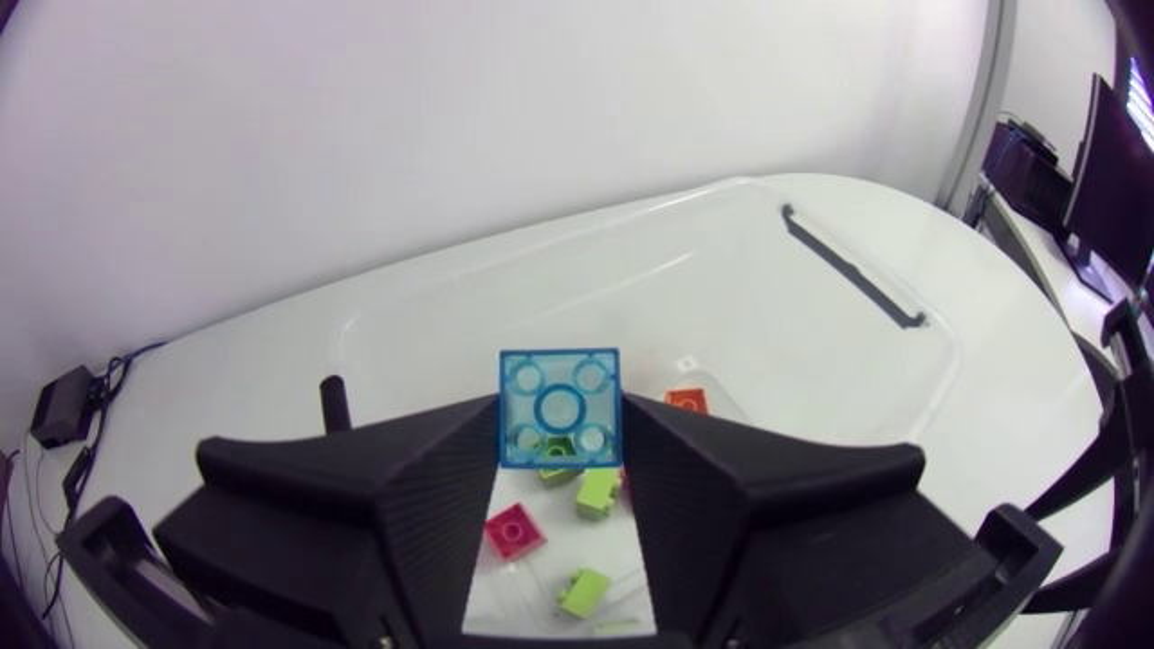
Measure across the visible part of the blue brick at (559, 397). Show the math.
Real size ≈ 3.1 cm
Endpoints: (559, 350), (559, 469)
Size in the image = 469 - 350 = 119 px
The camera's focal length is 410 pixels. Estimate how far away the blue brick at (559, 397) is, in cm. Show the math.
Depth = focal length × real size / size in the image = 410 × 3.1 / 119 = 10.7 cm
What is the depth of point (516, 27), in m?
0.36
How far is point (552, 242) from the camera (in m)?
0.20
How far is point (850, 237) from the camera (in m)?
0.49
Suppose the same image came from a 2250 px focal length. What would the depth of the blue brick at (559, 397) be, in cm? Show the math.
Depth = focal length × real size / size in the image = 2250 × 3.1 / 119 = 58.6 cm
